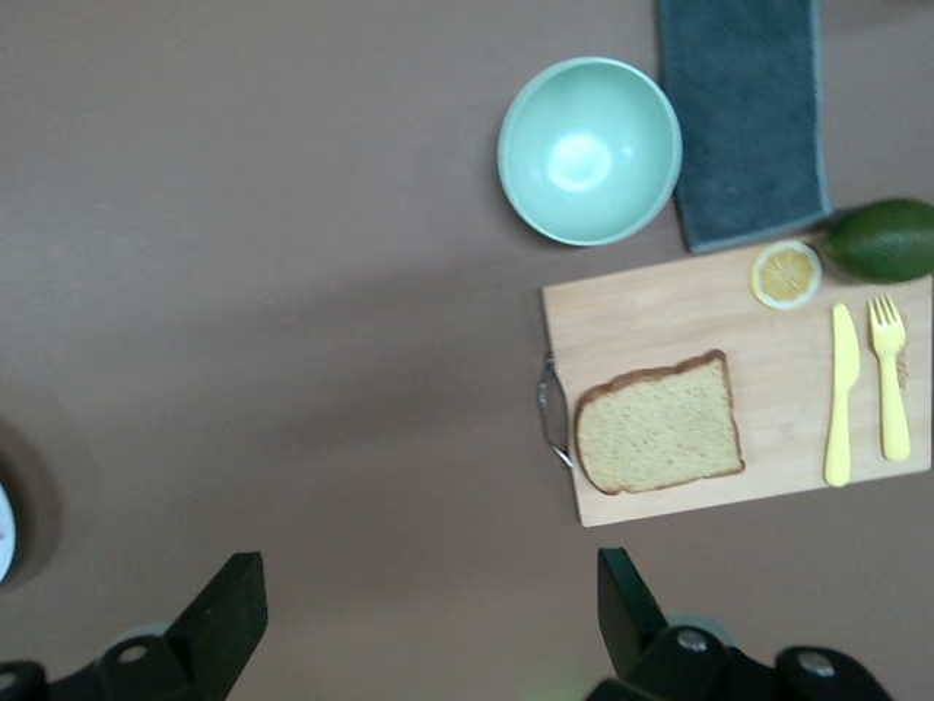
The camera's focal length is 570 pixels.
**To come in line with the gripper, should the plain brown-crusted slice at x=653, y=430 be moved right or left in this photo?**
left

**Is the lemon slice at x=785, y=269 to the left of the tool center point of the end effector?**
nope

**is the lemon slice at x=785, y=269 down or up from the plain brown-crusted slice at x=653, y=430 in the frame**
up

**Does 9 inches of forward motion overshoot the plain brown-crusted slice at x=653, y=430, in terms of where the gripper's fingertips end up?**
nope

